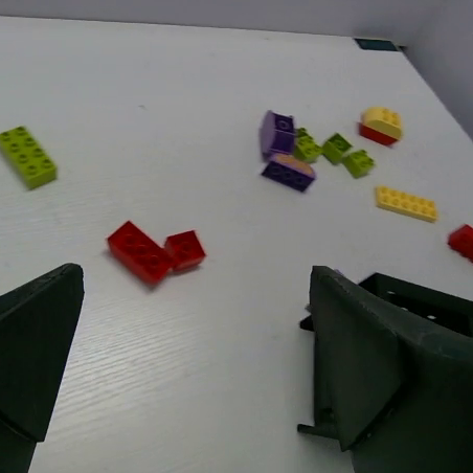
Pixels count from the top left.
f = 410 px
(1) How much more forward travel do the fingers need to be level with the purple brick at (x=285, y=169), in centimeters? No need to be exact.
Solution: It's 30cm.
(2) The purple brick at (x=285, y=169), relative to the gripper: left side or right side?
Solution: From what I can see, right.
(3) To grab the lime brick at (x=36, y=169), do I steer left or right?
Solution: It's left for the lime brick at (x=36, y=169).
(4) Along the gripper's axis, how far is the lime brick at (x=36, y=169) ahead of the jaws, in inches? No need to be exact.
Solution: Around 9in forward.
